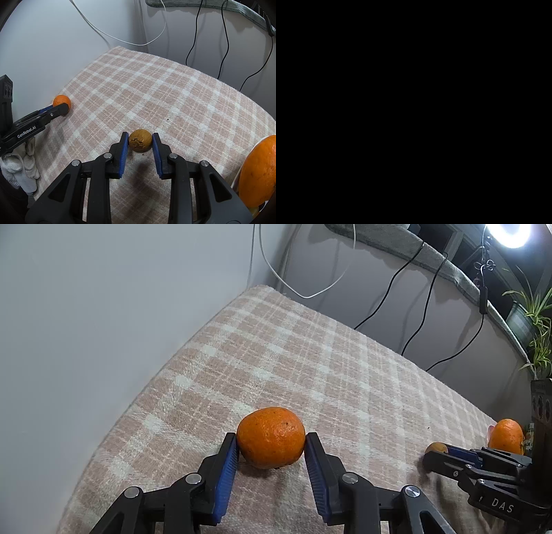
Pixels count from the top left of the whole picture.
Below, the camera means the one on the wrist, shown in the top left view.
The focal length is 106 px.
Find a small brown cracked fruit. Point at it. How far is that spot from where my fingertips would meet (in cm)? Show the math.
Where the fingertips would meet: pixel (139, 138), depth ≈ 12.9 cm
Small brown cracked fruit: pixel (140, 140), depth ≈ 10.6 cm
Ahead = object depth - fingertip depth = 10.6 - 12.9 = -2.3 cm
Right of the fingertips ≈ 0.0 cm
Down from the fingertips ≈ -0.3 cm
Total distance = √(ahead² + right² + down²) = √((-2.3)² + 0.0² + (-0.3)²) = 2.3 cm
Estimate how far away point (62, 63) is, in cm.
20.3
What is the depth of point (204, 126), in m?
0.123
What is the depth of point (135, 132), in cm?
11.4
